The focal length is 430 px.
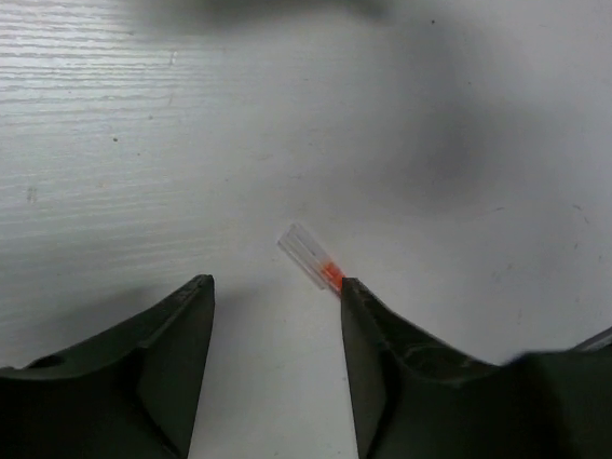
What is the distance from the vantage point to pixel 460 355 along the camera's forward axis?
7.9 cm

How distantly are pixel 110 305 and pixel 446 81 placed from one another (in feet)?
0.775

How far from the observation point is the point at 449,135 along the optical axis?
0.283 metres

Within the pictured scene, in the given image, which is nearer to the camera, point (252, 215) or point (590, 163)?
point (252, 215)

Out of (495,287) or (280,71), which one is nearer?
(280,71)

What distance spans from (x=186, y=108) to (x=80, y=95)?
4.3 centimetres

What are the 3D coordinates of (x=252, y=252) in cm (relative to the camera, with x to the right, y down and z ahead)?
(-2.8, 1.2, 21.8)

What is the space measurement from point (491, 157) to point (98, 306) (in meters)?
0.272

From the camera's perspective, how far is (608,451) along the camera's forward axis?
0.030 m

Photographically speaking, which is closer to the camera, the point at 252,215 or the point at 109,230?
the point at 109,230

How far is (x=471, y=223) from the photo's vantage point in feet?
1.010

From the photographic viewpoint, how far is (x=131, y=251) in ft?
0.612

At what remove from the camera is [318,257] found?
24.1 cm

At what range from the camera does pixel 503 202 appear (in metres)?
0.325

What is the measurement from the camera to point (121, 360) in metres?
0.074

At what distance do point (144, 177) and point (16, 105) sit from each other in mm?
54

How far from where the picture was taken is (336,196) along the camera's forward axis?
0.242 meters

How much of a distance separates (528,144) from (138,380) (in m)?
0.339

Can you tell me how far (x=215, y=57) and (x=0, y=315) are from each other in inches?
5.62

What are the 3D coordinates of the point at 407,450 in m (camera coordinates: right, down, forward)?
(0.016, 0.034, 0.064)

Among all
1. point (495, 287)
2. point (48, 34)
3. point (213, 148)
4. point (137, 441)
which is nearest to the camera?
point (137, 441)

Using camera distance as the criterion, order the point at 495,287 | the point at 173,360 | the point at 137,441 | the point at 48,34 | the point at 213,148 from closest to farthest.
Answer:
1. the point at 137,441
2. the point at 173,360
3. the point at 48,34
4. the point at 213,148
5. the point at 495,287

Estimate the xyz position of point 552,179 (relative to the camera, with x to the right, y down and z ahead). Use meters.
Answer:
(0.203, -0.041, 0.355)
